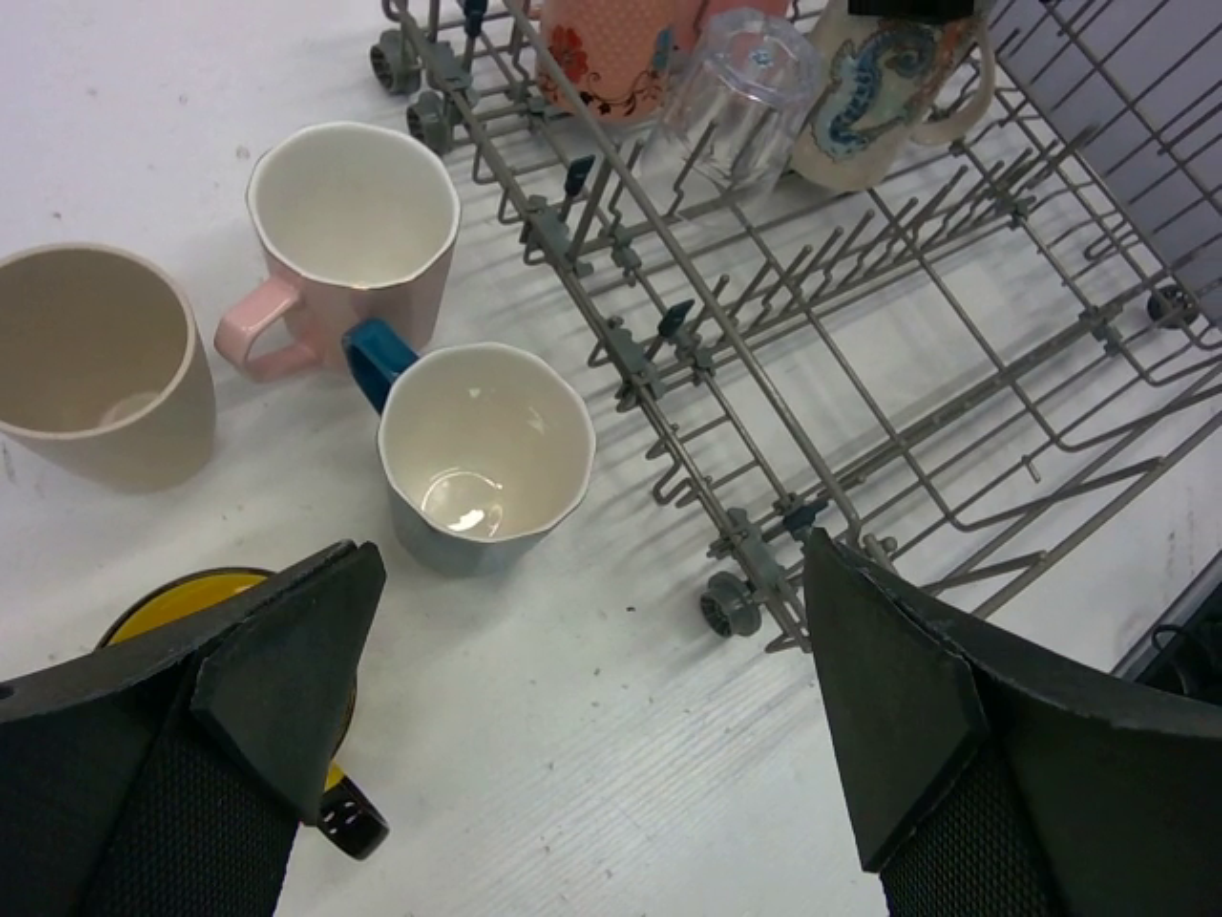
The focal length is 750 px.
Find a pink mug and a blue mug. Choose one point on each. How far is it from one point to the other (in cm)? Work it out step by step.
Pink mug: pixel (354, 201), depth ≈ 33.8 cm
Blue mug: pixel (485, 438), depth ≈ 35.7 cm
Gap across the image ≈ 12.2 cm
Depth gap = 35.7 - 33.8 = 1.9 cm
Distance = sqrt(gap across the image^2 + depth gap^2) = sqrt(12.2^2 + 1.9^2) = 12.3 cm
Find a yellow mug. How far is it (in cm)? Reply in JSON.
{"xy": [354, 826], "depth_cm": 26.6}
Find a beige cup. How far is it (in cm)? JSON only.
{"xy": [107, 396], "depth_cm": 34.4}
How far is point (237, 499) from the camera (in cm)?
35.7
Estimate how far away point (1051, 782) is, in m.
0.071
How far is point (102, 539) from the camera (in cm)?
33.5
